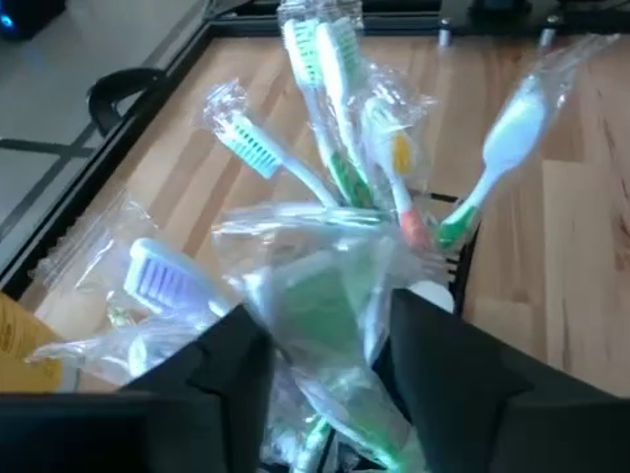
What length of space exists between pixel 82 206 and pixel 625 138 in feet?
1.635

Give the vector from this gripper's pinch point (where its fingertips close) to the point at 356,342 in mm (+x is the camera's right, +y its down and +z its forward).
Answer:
(5, 7, -1)

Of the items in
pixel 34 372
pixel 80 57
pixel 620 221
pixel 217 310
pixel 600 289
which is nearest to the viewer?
pixel 217 310

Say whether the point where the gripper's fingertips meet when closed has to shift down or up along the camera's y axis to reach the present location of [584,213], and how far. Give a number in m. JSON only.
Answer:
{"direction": "up", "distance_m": 0.038}

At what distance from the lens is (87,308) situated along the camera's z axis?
13.31 inches

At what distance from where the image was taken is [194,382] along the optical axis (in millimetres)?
61

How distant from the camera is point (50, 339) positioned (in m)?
0.293

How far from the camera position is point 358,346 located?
0.358 ft

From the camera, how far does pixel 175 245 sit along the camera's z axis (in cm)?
36.8

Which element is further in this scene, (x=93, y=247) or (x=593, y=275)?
(x=93, y=247)

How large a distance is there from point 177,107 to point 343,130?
0.378 metres

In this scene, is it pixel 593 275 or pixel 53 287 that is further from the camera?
pixel 53 287

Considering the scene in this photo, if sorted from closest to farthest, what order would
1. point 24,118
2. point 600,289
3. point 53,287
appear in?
point 600,289 < point 53,287 < point 24,118

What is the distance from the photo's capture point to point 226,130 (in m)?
0.180

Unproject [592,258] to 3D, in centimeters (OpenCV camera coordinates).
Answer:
(19.5, 1.5, 30.5)

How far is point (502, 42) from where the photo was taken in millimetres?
488

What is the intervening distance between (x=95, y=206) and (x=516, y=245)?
0.381 m

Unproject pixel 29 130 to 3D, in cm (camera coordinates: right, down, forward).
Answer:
(-158.4, -58.7, 227.7)

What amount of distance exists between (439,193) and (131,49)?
9.405 feet

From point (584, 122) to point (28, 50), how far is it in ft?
11.871

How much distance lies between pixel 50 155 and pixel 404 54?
7.132ft

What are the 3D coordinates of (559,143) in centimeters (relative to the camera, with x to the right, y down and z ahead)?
(21.3, -8.1, 37.8)

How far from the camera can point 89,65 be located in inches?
103.09

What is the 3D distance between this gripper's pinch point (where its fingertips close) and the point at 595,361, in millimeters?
231

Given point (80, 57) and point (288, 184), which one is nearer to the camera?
point (288, 184)

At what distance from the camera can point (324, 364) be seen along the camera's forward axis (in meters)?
0.108

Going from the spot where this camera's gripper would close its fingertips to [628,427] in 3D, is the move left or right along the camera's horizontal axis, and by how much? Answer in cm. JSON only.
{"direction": "right", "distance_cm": 2.3}
